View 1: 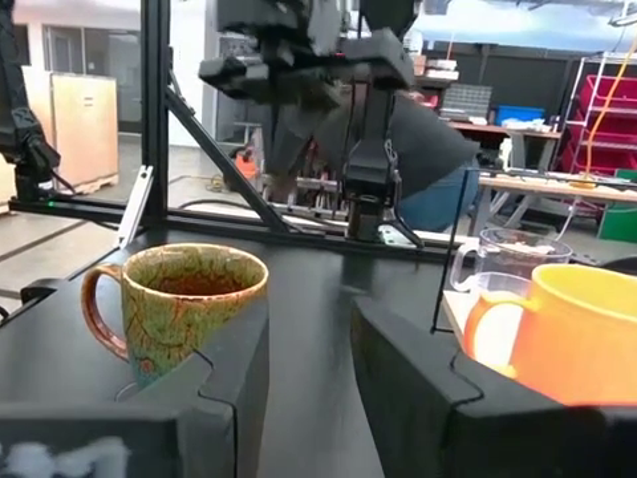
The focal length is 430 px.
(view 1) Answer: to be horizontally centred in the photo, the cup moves left.
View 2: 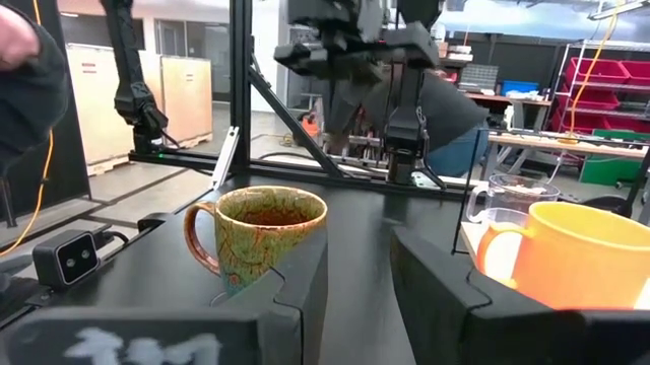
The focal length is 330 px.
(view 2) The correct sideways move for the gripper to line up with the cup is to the right.
